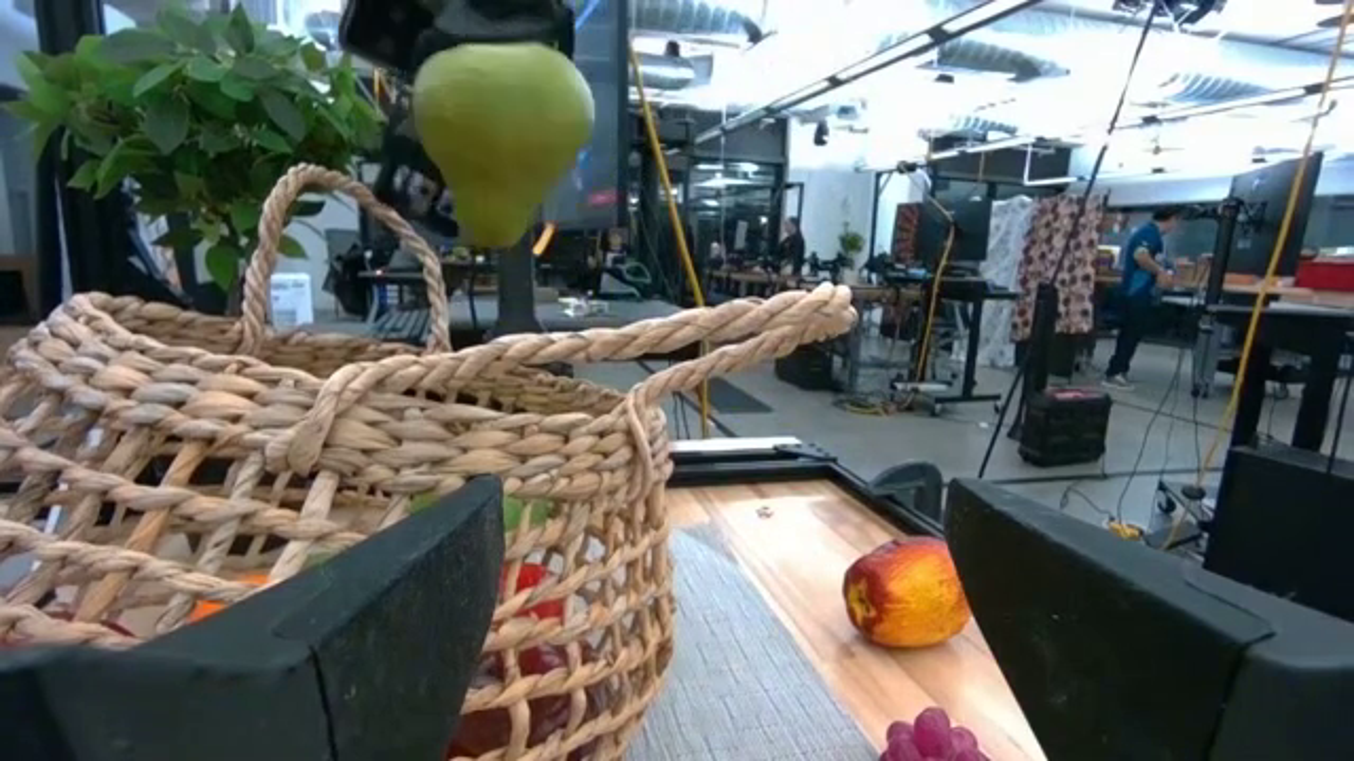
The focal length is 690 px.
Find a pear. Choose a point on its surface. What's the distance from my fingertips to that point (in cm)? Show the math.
Where the fingertips would meet: at (739, 500), depth: about 10.9 cm
Pear: at (500, 94), depth: about 30.8 cm
Ahead = object depth - fingertip depth = 30.8 - 10.9 = 19.9 cm
Right of the fingertips: about -8.9 cm
Down from the fingertips: about -15.0 cm
Total distance = sqrt(ahead^2 + right^2 + down^2) = sqrt(19.9^2 + (-8.9)^2 + (-15.0)^2) = 26.5 cm
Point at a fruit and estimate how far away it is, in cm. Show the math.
Position in the image: (900, 584)
Opposite edges: (886, 544), (920, 646)
Size in the image = sqrt((920 - 886)^2 + (646 - 544)^2) = 108 px
Actual size: about 7.1 cm
Depth = focal length * actual size / size in the image = 690 * 7.1 / 108 = 45.4 cm
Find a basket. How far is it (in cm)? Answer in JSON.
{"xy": [227, 444], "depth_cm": 18.6}
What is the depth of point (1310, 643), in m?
0.057
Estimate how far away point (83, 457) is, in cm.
19.3
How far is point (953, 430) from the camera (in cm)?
435.6
